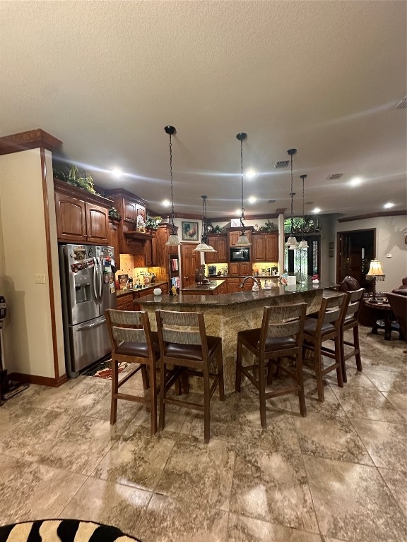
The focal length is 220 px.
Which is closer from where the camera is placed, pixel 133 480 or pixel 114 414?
pixel 133 480

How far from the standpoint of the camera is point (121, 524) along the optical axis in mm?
1284

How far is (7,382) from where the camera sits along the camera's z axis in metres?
2.70

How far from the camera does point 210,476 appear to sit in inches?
61.1

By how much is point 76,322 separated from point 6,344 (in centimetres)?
89

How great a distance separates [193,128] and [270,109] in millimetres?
843

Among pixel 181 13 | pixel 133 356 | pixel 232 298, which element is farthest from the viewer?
pixel 232 298

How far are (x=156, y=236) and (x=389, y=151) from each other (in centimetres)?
480

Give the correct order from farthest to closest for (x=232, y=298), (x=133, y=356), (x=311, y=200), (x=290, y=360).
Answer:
(x=311, y=200)
(x=290, y=360)
(x=232, y=298)
(x=133, y=356)

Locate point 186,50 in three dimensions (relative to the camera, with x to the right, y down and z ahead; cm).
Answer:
(-12, -158, 160)

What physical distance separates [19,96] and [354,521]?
3962mm

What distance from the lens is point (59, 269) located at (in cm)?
287

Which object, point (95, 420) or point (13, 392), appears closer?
point (95, 420)

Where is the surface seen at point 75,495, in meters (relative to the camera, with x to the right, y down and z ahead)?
(-0.84, 1.46, 1.46)

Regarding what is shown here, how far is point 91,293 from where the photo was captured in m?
3.21

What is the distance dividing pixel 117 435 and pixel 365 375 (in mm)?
2897

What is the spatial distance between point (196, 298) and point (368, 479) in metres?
1.91

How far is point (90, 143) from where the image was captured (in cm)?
276

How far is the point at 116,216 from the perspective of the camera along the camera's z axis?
14.1 feet

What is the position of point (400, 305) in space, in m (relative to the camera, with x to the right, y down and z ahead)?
(2.97, 0.53, 3.37)

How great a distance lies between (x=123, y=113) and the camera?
7.35ft

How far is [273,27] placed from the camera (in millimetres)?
1451

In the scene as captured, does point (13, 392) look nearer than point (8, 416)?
No
